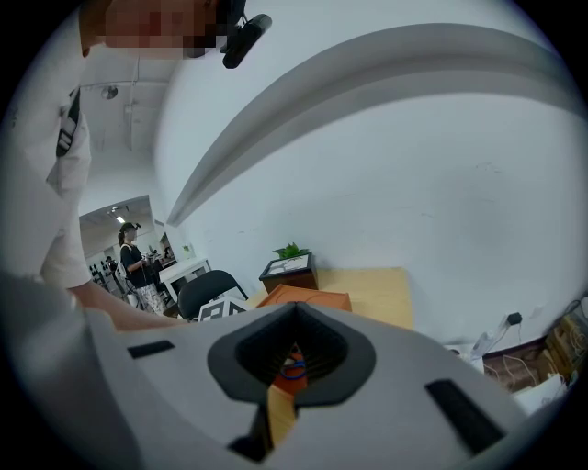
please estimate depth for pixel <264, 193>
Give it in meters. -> 0.712 meters
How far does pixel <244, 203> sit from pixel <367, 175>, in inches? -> 27.3 inches
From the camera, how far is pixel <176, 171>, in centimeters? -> 101.4 centimeters
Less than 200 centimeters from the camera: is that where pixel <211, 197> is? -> yes
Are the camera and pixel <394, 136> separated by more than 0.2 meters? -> yes
